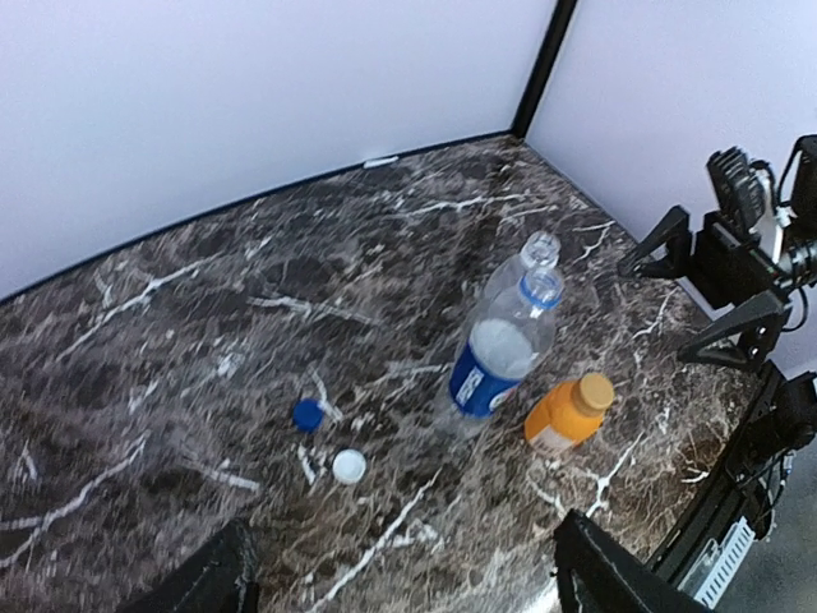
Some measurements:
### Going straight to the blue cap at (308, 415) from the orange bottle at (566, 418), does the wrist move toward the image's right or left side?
left

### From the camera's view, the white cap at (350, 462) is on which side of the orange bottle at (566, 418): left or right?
left

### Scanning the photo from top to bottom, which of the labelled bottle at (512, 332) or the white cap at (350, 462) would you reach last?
the white cap

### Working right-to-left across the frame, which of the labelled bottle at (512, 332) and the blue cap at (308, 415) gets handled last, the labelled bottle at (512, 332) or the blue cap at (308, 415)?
the blue cap

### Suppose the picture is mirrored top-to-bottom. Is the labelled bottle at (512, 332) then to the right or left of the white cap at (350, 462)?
right

